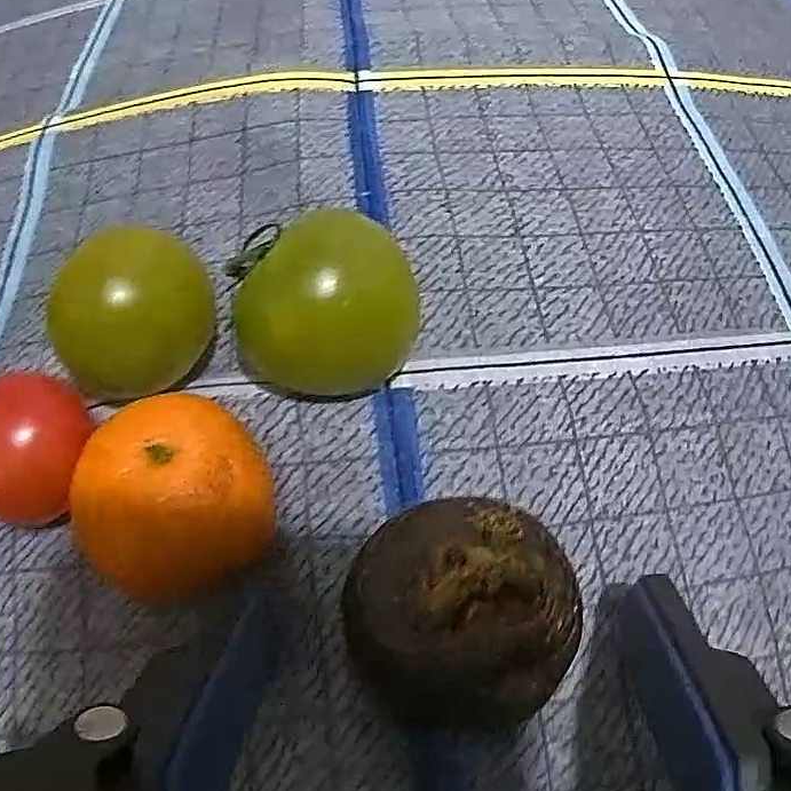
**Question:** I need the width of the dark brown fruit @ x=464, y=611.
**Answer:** About 3.8 cm.

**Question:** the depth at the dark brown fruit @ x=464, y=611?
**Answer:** About 10.1 cm.

